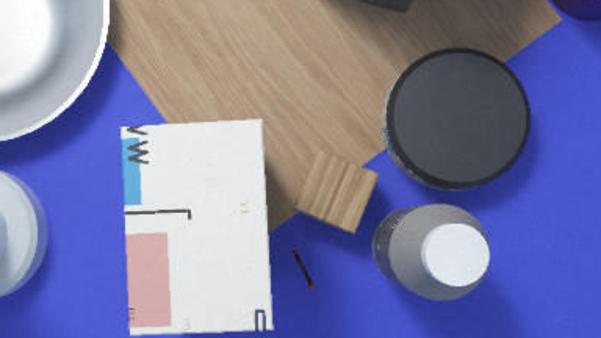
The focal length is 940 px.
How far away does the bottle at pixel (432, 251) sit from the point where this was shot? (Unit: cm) 46.3
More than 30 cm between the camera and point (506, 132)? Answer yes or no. yes
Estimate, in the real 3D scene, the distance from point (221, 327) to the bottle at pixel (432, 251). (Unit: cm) 11.4
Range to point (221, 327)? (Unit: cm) 41.4
